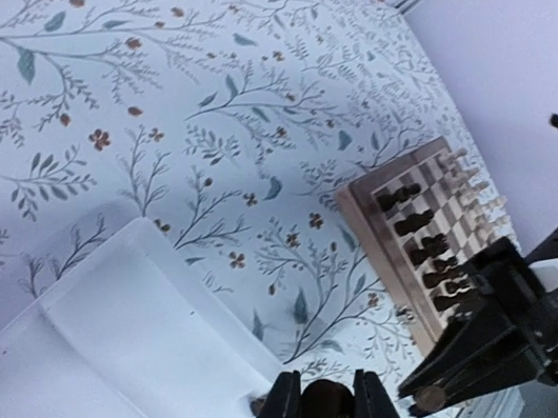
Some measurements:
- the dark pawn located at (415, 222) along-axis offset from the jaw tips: 25.2 cm
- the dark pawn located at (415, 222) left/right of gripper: right
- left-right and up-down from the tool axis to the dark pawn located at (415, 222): right by 8.9 cm, then down by 8.3 cm
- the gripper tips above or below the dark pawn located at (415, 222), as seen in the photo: below
